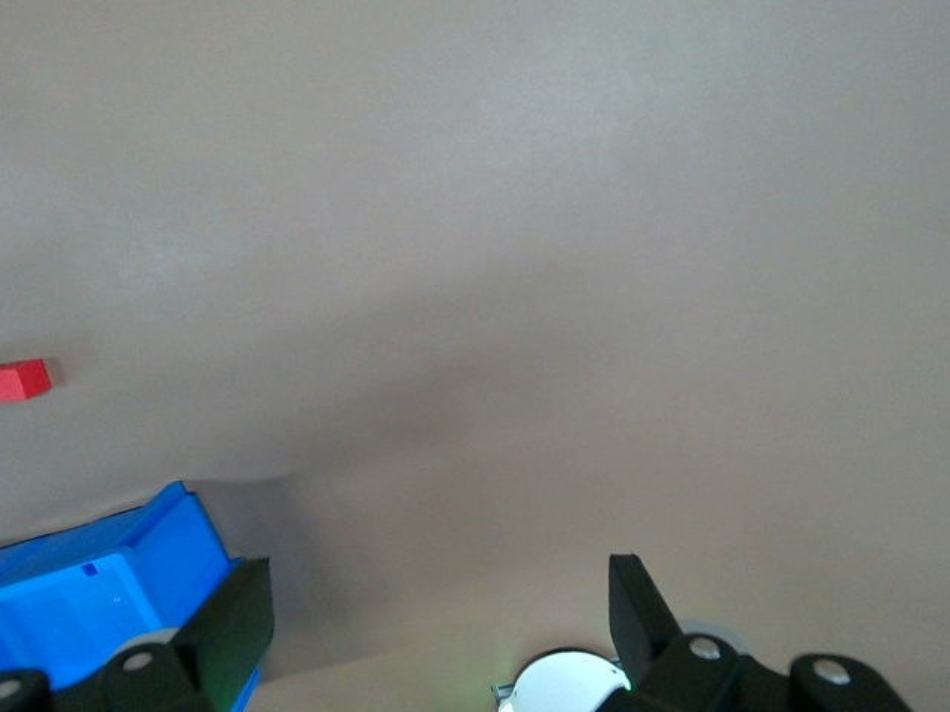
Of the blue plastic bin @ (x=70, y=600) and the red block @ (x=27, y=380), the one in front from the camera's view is the red block.
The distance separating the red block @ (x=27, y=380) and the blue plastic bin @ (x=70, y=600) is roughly 29 cm.
